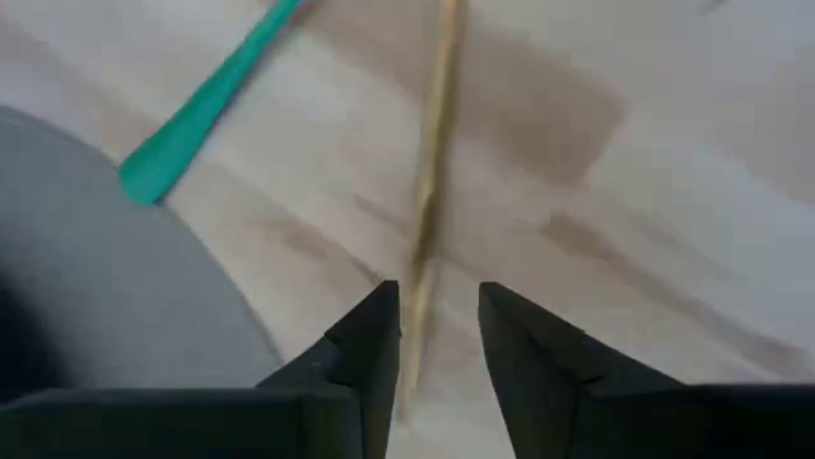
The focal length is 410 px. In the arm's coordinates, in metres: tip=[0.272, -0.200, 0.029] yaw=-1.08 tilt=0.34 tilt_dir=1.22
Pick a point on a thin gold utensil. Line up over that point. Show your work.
Thin gold utensil: pixel (433, 167)
Spot straight below the gripper: (459, 273)
Error right in the image ≈ -0.009 m
Error up in the image ≈ 0.036 m
Image right, in the arm's axes = (cos(yaw), sin(yaw)) = (cos(-1.08), sin(-1.08)) = (0.471, -0.882)
Image up, in the arm's axes = (-sin(yaw), cos(yaw)) = (0.882, 0.471)
Move = error right × image right + error up × image up = -0.009 × (0.471, -0.882) + 0.036 × (0.882, 0.471) = (0.028, 0.025) m
New position = tip + move = (0.272, -0.200) + (0.028, 0.025) = (0.300, -0.175) m
Length of the move = √(0.028² + 0.025²) = 0.038 m
Already lined up (within 0.02 m)? 0.038 ≥ 0.02, so no
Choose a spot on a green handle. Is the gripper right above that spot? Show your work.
Green handle: pixel (205, 102)
Spot straight below the gripper: (459, 273)
Error right in the image ≈ -0.096 m
Error up in the image ≈ 0.060 m
Image right, in the arm's axes = (cos(yaw), sin(yaw)) = (cos(-1.08), sin(-1.08)) = (0.471, -0.882)
Image up, in the arm's axes = (-sin(yaw), cos(yaw)) = (0.882, 0.471)
Move = error right × image right + error up × image up = -0.096 × (0.471, -0.882) + 0.060 × (0.882, 0.471) = (0.008, 0.113) m
New position = tip + move = (0.272, -0.200) + (0.008, 0.113) = (0.280, -0.087) m
Length of the move = √(0.008² + 0.113²) = 0.113 m
Lined up (within 0.02 m)? 0.113 ≥ 0.02, so no
